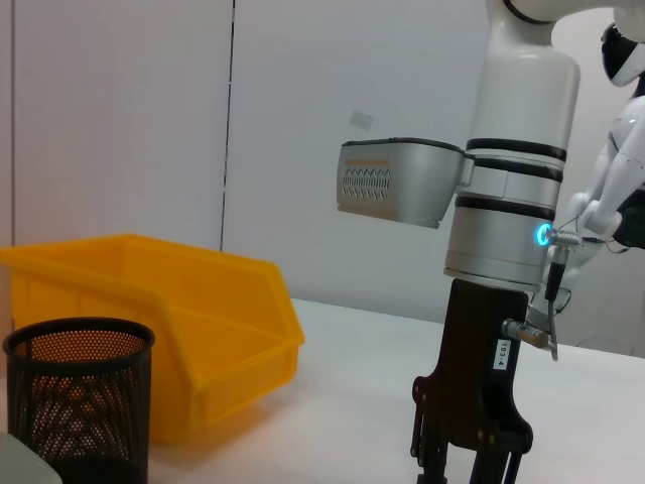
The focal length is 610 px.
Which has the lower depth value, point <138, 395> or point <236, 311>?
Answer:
The nearer one is point <138, 395>.
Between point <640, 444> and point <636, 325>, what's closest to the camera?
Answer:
Point <640, 444> is the nearer one.
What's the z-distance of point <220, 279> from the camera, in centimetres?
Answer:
55 centimetres or so.
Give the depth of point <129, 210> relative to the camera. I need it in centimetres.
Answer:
Somewhere near 68 centimetres.
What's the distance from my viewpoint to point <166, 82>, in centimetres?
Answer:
About 71 centimetres from the camera.
